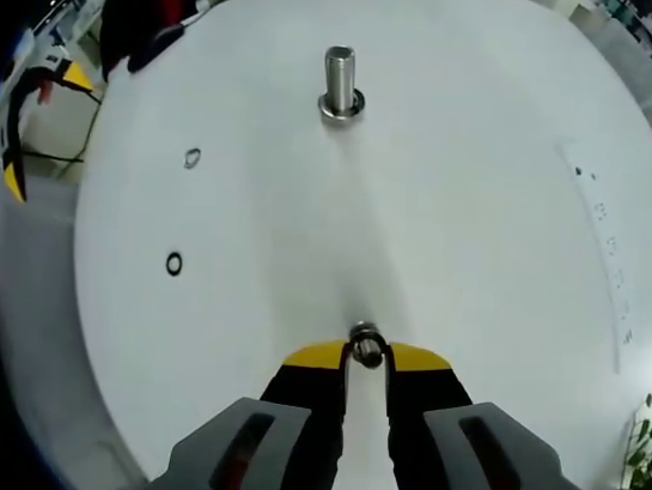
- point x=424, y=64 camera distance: 20 cm
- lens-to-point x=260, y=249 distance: 17 cm
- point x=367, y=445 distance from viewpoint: 14 cm
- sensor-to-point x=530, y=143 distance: 17 cm
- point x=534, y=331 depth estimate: 14 cm
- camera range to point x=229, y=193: 18 cm
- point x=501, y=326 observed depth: 15 cm
